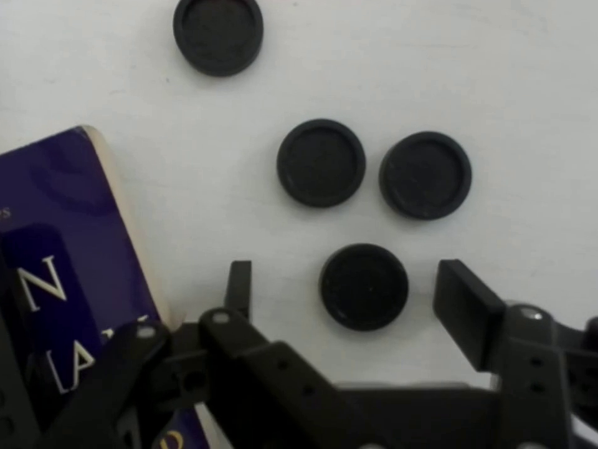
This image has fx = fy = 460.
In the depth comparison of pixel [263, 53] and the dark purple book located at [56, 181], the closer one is the dark purple book located at [56, 181].
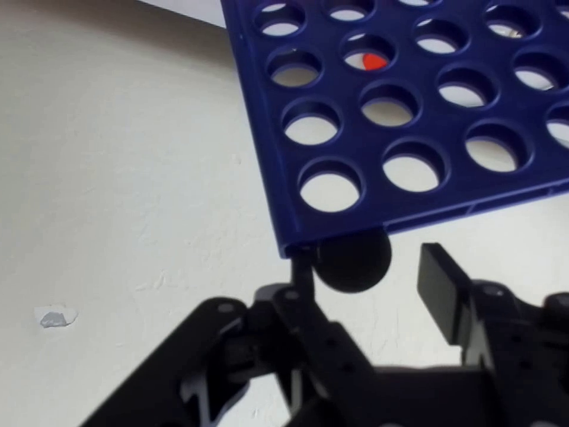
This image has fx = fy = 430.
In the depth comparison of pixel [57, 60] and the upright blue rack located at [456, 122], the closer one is the upright blue rack located at [456, 122].
